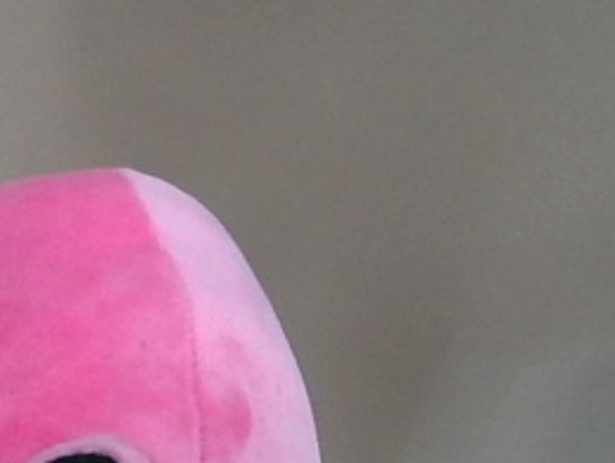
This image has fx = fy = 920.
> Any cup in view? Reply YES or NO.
NO
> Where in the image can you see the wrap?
not in this picture
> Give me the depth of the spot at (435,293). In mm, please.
597 mm
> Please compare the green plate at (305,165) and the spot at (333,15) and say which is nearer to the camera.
not visible
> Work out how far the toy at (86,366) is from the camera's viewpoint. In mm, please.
170 mm
